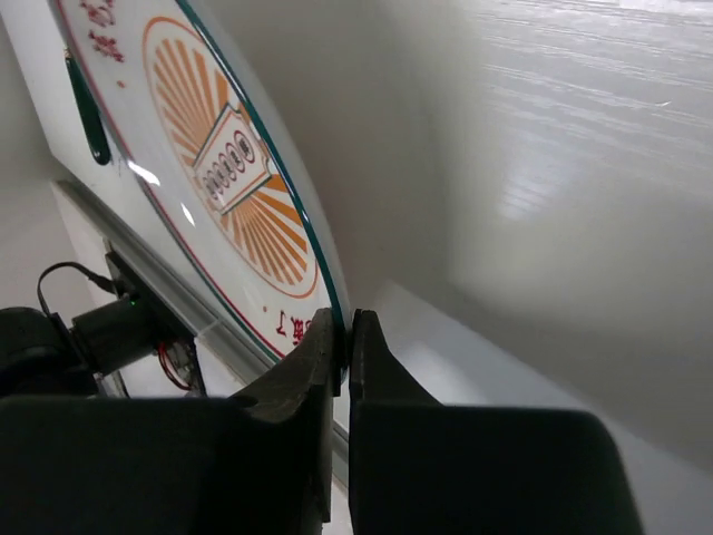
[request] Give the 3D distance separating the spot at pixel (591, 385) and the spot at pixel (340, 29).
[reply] 129 mm
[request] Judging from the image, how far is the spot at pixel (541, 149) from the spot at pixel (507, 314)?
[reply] 51 mm
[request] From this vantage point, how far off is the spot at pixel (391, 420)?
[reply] 32 mm
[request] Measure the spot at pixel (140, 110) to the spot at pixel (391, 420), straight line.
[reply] 227 mm
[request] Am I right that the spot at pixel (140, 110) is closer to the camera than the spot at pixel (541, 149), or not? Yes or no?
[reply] no
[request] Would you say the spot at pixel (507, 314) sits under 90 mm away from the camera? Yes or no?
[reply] no
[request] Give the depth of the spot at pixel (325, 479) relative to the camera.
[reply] 76 mm
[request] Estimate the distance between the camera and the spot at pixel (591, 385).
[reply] 121 mm
